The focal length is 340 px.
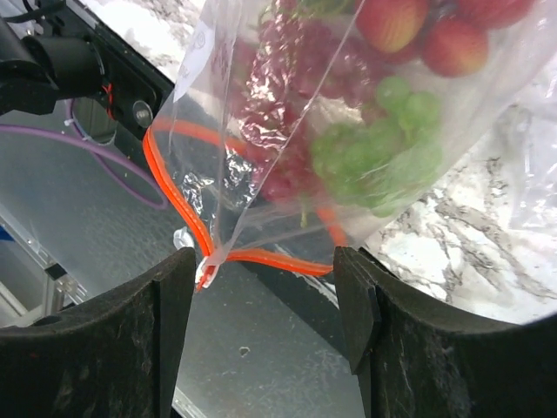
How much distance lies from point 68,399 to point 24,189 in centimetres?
71.0

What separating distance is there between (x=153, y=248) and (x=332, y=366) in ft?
0.94

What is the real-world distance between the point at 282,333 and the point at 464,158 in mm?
287

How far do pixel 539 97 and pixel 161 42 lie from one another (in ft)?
1.04

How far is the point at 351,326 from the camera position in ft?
0.39

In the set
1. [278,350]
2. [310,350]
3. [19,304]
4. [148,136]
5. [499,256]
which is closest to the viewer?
[148,136]

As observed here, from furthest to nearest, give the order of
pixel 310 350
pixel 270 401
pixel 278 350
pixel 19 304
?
pixel 19 304
pixel 270 401
pixel 278 350
pixel 310 350

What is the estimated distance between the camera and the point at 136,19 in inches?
13.30

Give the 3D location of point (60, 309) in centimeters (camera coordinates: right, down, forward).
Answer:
(-47.9, 21.5, 73.8)

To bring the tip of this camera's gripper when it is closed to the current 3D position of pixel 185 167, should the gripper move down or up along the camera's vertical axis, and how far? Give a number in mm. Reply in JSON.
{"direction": "up", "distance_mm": 45}

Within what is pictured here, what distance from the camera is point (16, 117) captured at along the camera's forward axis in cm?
52.3

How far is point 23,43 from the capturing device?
0.30 m

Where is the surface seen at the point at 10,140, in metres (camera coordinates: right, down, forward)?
(-0.459, -0.119, 0.574)

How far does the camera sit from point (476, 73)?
8.35 inches

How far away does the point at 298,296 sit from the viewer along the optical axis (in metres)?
0.38

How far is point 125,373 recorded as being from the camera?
79 mm

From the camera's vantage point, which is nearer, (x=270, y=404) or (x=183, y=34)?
(x=183, y=34)

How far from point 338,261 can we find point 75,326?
0.319ft

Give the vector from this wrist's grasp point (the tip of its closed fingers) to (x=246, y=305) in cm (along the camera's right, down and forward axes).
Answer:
(-3.5, 10.1, 28.2)

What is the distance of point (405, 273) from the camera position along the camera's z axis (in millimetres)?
303

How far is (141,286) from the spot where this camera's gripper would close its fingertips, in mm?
61

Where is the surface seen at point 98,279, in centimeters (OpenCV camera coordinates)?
(-33.0, 12.6, 61.8)

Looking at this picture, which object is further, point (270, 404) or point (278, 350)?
point (270, 404)

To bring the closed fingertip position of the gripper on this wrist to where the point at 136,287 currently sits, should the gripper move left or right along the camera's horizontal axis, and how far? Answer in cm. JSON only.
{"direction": "left", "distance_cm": 3.4}

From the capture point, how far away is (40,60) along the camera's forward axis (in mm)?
328

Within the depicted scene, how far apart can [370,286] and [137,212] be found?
1.415ft

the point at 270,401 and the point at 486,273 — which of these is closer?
the point at 486,273
